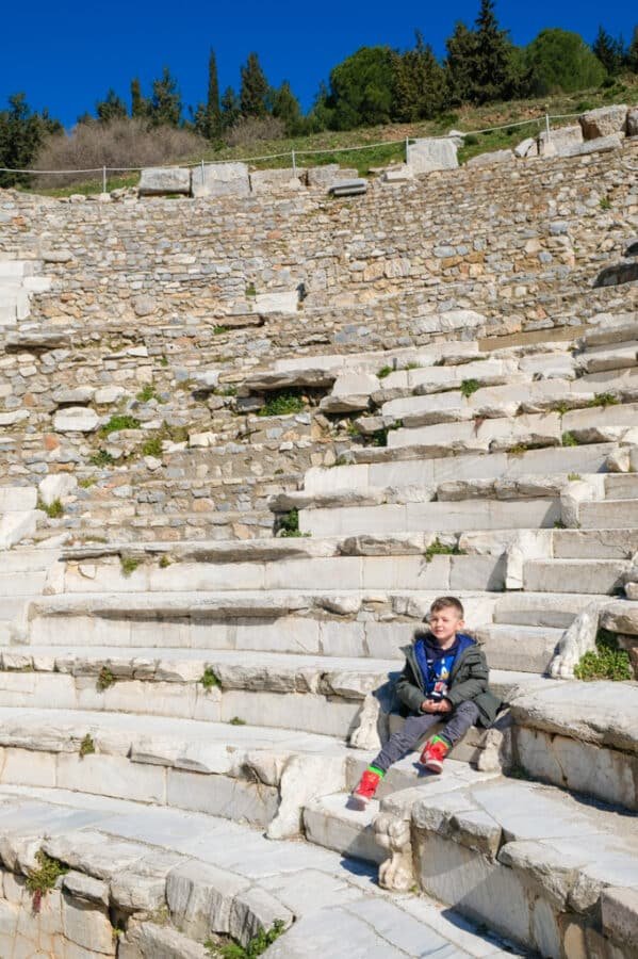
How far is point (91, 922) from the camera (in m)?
4.750
